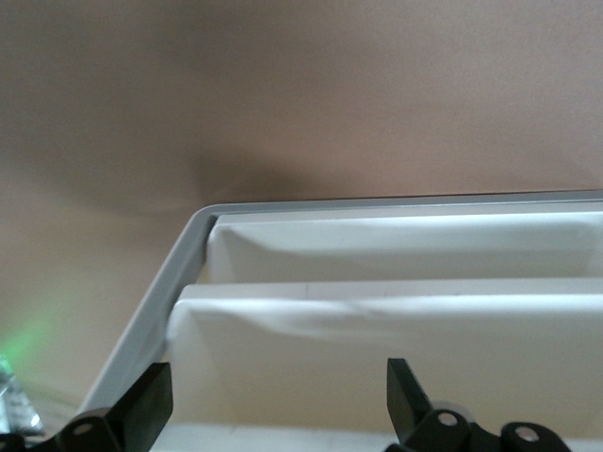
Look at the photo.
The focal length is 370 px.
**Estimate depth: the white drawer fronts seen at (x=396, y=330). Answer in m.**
about 0.184m

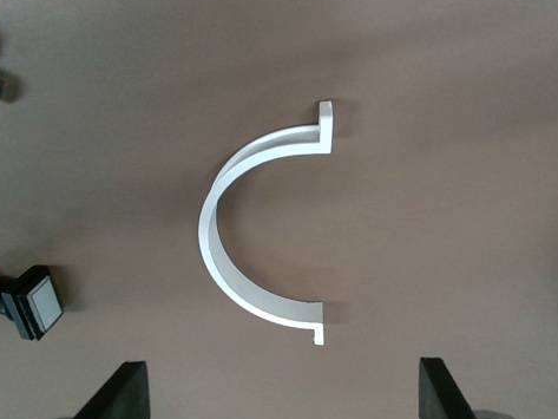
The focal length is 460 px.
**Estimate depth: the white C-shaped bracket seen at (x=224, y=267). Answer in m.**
about 0.350m

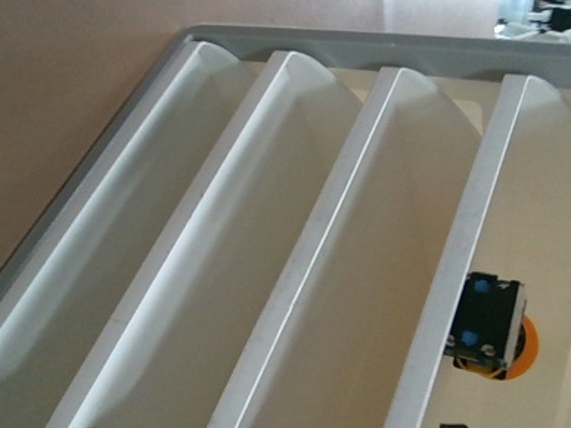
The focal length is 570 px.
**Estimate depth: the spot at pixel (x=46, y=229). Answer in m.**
about 0.310m

